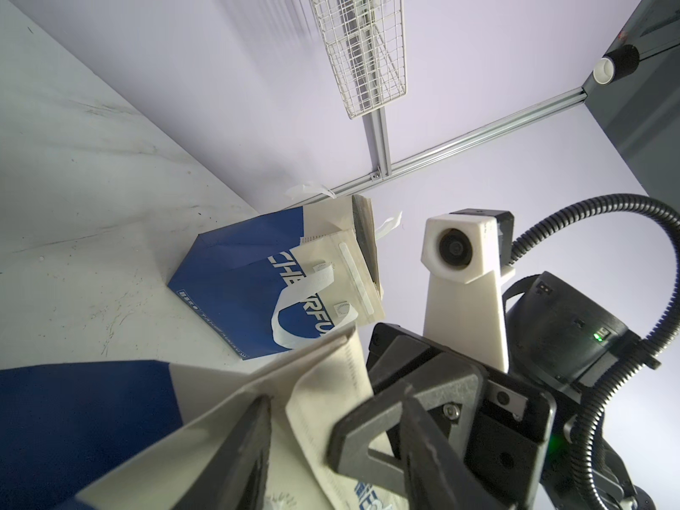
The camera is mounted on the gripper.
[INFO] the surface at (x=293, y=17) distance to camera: 0.431 m
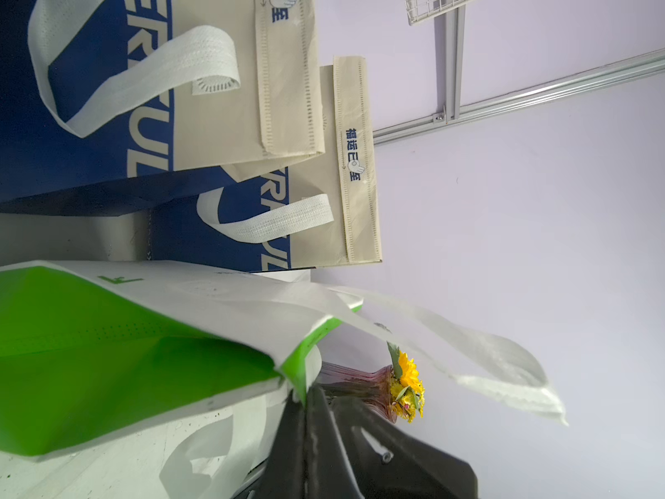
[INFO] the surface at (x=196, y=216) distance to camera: 0.282 m
